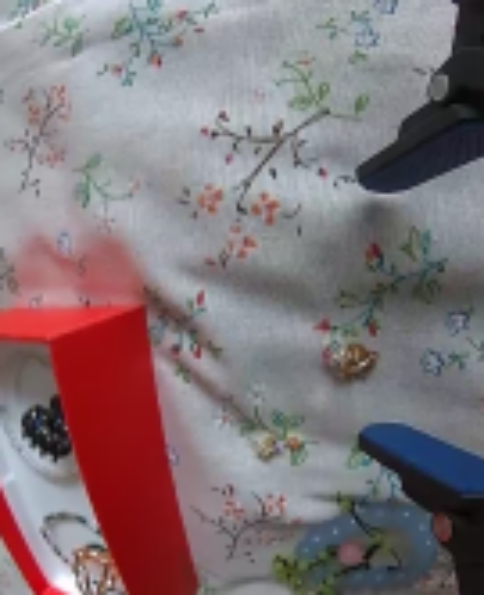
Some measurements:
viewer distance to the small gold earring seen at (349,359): 138 millimetres
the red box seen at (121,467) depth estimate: 135 millimetres
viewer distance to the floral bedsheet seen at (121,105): 140 millimetres
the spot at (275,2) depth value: 116 millimetres
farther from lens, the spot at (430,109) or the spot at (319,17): the spot at (319,17)
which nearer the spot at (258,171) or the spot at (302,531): the spot at (258,171)
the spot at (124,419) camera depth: 140 millimetres
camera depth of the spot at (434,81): 69 millimetres
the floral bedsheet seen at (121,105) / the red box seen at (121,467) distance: 146 millimetres
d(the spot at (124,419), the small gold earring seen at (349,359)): 89 millimetres
